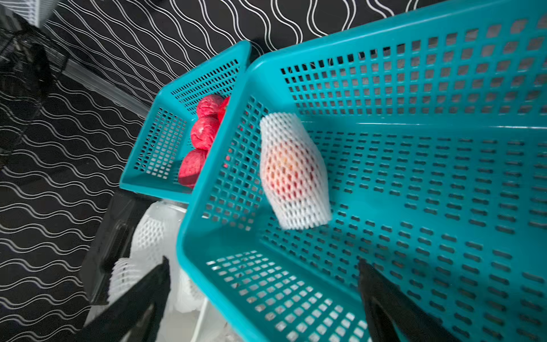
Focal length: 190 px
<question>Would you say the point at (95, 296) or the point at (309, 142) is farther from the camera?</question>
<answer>It's the point at (95, 296).</answer>
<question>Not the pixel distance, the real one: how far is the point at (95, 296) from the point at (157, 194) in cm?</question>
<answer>Around 31.2cm.</answer>
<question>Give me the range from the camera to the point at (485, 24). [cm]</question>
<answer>Looks like 13.1cm.</answer>
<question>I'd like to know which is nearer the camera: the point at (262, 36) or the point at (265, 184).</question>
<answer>Pretty sure it's the point at (265, 184).</answer>
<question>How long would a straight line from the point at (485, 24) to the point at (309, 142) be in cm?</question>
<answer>About 14.9cm apart.</answer>
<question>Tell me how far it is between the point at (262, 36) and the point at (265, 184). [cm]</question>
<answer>They're about 25.0cm apart.</answer>
